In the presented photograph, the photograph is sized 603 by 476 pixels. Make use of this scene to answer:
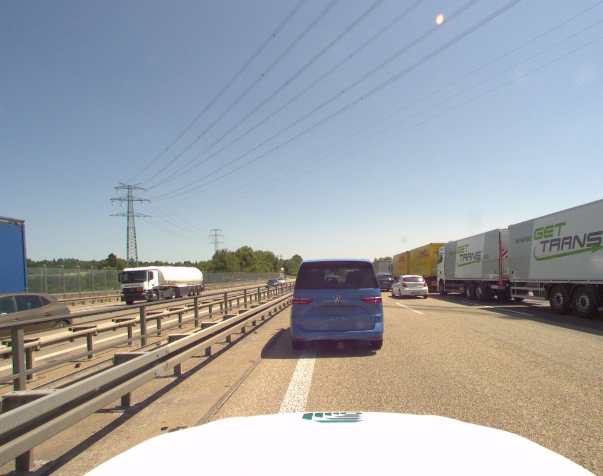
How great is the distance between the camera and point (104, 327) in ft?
23.5

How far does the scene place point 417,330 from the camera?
9.53m

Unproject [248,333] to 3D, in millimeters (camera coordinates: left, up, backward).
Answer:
(1331, -2402, -9238)

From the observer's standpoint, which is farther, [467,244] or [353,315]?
[467,244]

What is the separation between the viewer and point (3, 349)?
5062 mm

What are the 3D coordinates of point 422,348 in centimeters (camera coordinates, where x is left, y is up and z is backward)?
(-244, -220, -701)

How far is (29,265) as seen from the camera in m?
13.8

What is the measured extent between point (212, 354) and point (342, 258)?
3.18m

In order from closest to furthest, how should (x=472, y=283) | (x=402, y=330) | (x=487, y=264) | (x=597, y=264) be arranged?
(x=402, y=330), (x=597, y=264), (x=487, y=264), (x=472, y=283)

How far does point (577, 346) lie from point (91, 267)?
40754 millimetres

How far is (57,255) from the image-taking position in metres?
15.2

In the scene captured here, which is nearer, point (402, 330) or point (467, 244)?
point (402, 330)

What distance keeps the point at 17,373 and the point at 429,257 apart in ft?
92.3

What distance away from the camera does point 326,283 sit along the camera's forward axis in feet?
23.2

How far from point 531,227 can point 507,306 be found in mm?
3714

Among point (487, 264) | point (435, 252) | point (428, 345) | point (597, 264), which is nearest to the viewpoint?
point (428, 345)

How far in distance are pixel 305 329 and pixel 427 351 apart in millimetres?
2413

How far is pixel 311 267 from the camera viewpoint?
7.14 metres

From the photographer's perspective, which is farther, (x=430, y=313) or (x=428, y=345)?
(x=430, y=313)

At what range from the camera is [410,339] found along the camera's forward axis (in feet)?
26.6

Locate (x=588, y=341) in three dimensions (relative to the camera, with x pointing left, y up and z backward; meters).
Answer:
(-6.26, -2.22, -7.38)

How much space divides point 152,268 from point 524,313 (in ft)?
95.7

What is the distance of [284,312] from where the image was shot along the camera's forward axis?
14.4m
